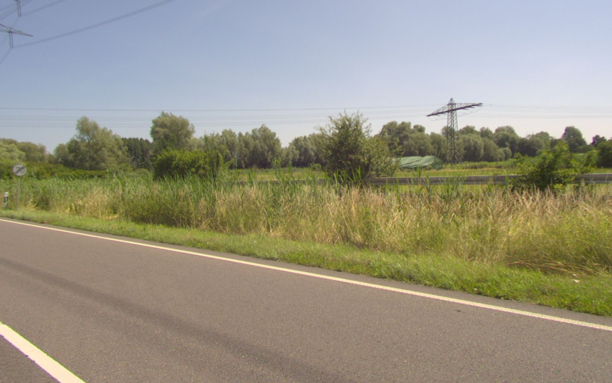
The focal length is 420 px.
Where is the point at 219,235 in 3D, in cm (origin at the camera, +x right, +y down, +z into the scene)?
(-214, 104, 1035)

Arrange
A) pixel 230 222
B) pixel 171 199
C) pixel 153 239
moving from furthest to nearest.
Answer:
pixel 171 199
pixel 230 222
pixel 153 239

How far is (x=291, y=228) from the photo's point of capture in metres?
9.86

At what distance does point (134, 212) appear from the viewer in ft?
48.2

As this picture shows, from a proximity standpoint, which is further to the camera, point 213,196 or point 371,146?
point 371,146

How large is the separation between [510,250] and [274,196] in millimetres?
6966

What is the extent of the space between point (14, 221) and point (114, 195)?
3930mm

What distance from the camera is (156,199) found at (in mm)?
13523

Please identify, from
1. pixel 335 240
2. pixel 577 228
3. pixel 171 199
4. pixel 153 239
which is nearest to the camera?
pixel 577 228

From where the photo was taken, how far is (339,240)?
29.9 ft

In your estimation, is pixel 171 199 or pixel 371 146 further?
pixel 371 146

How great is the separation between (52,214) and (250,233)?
13.0 meters

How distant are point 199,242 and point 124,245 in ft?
5.89

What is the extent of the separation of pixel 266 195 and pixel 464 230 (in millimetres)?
5854

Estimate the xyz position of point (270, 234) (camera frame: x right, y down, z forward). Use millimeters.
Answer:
(-855, 1019, 10291)

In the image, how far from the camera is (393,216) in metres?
9.87

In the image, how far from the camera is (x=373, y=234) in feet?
28.5

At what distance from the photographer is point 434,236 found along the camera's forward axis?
26.6ft

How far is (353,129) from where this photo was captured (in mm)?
19221

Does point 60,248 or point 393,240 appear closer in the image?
point 393,240

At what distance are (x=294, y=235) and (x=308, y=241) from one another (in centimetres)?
47

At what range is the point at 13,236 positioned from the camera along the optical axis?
1164 cm

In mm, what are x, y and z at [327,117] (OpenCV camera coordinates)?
(1015, -3333, 19496)
